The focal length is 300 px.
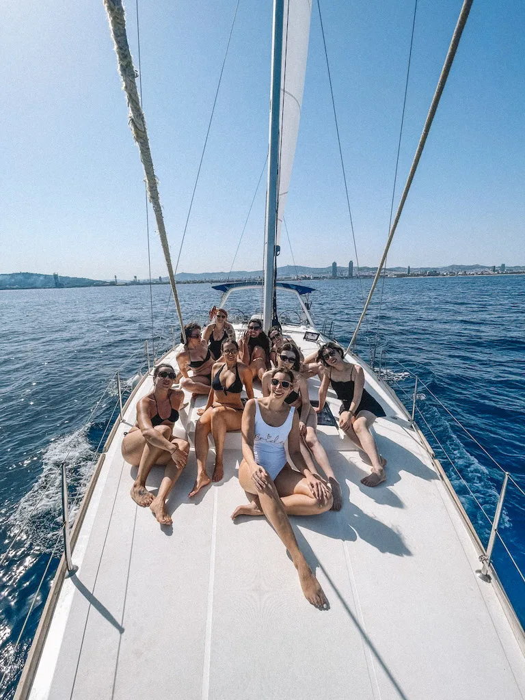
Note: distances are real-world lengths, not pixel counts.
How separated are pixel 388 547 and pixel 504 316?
32432mm

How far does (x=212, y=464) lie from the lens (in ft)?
12.2

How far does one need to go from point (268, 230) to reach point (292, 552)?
558cm

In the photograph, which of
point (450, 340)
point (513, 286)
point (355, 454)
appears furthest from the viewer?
point (513, 286)

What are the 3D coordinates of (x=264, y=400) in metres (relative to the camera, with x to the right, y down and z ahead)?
(0.02, 0.55, 3.21)

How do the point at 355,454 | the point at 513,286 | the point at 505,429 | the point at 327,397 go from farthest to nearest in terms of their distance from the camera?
the point at 513,286 → the point at 505,429 → the point at 327,397 → the point at 355,454

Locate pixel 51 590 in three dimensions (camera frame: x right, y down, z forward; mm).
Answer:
(-1515, 1726, 2148)

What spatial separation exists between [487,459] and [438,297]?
49.2m

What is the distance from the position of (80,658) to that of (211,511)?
1.33 metres

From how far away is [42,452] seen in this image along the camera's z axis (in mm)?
6797

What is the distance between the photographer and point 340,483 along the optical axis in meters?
3.42

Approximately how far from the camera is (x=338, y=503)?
10.0 ft

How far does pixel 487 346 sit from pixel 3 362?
991 inches

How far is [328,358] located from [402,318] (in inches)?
1063

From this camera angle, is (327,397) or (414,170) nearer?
(414,170)

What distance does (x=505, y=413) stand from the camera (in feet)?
28.8

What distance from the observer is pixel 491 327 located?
21812mm

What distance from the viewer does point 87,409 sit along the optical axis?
30.0 feet

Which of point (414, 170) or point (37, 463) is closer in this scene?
point (414, 170)

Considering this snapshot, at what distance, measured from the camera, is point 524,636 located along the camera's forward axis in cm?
201

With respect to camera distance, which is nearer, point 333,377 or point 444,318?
point 333,377

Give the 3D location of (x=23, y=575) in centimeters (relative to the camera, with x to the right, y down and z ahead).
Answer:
(-316, 298, 395)

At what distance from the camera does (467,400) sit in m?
9.77
